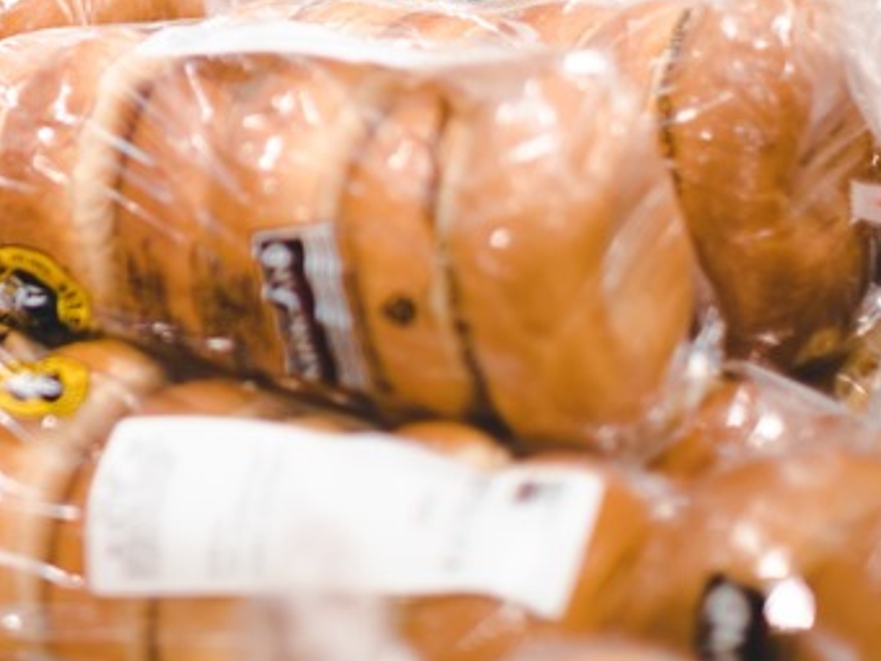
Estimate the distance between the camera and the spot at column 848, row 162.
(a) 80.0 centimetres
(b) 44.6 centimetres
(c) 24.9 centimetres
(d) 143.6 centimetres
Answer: a
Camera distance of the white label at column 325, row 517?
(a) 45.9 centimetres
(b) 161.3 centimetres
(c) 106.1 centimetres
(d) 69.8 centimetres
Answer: d
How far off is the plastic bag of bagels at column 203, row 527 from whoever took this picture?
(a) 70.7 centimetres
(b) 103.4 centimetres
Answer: a
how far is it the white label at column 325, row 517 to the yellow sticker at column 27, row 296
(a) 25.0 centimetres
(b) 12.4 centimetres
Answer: b
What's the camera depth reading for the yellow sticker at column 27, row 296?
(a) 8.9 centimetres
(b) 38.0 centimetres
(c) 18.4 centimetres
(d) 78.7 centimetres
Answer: d
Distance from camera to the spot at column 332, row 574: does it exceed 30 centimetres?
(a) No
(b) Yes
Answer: b
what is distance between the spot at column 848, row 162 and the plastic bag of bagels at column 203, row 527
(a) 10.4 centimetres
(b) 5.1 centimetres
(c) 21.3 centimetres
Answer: c
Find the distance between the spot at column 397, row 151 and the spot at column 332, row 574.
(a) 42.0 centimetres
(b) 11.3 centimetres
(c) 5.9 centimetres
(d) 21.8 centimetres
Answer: b
